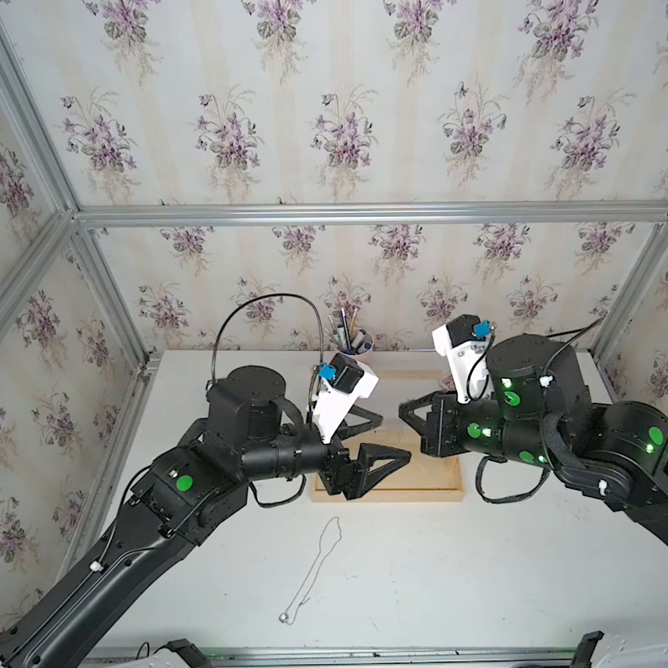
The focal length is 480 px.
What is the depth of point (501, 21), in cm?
76.3
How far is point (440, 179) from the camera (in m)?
0.950
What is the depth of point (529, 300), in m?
1.174
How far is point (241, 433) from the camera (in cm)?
45.6
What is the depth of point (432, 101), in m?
0.845
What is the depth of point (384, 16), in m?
0.756
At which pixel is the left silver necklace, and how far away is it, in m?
(330, 535), 0.923 m
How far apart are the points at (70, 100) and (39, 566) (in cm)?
81.4
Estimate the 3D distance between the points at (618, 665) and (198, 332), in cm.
107.1
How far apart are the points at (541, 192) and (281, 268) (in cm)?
56.5
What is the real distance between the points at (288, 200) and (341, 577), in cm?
73.9
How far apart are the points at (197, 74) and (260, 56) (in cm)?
10.9
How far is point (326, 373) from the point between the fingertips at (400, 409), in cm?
13.2
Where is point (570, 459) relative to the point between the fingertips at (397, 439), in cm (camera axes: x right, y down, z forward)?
12.8, 0.1, -19.0
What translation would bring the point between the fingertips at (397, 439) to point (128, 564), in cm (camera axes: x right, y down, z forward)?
-24.4, 9.2, -17.8
